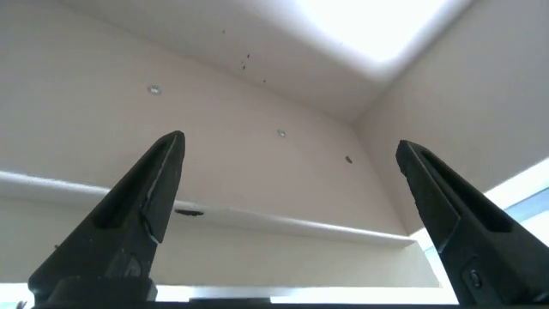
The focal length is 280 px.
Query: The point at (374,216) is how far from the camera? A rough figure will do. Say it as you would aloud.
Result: Twenty-one centimetres
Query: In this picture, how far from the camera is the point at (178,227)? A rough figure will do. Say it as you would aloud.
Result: Fourteen centimetres
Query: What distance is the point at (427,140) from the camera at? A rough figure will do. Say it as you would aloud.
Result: Twenty-two centimetres
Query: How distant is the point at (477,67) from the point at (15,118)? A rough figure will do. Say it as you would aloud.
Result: Twenty-eight centimetres
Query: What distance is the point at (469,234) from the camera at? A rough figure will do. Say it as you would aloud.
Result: Eight centimetres
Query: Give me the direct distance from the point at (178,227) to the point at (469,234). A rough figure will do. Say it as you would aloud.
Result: Twelve centimetres
